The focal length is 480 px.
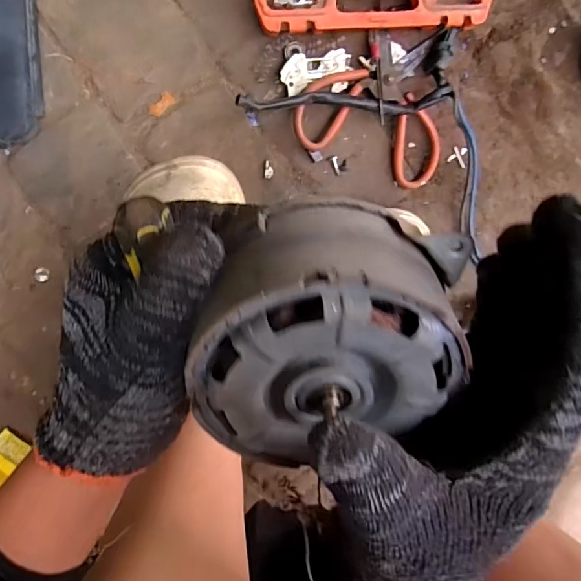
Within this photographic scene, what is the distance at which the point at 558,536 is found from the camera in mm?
359

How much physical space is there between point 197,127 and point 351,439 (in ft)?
1.451

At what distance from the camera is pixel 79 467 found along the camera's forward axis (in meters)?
0.204

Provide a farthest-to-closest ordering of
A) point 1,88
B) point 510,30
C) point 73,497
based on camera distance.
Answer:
1. point 510,30
2. point 1,88
3. point 73,497

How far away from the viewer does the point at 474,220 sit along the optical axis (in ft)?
1.817

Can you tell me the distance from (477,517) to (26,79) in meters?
0.506

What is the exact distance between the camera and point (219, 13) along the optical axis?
0.483 m

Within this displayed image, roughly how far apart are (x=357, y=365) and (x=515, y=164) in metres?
0.492

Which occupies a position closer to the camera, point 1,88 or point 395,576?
point 395,576

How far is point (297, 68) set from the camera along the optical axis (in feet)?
1.602

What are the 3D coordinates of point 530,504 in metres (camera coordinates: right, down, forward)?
(0.077, 0.069, 0.163)

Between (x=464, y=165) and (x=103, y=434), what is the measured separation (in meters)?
0.487

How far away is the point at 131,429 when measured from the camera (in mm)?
200

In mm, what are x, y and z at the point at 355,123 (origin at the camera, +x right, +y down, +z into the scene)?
(71, -183, 522)

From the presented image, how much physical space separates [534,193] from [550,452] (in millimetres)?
504

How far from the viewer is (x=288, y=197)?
52.8 cm

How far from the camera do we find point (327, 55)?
19.65 inches

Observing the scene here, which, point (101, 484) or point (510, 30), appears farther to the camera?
point (510, 30)

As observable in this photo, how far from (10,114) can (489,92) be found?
0.500 meters

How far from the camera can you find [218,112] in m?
0.499

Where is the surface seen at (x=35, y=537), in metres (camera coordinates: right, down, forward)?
(-0.111, 0.107, 0.213)

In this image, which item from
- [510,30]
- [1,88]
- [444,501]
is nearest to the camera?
[444,501]

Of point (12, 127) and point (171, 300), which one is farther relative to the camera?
point (12, 127)
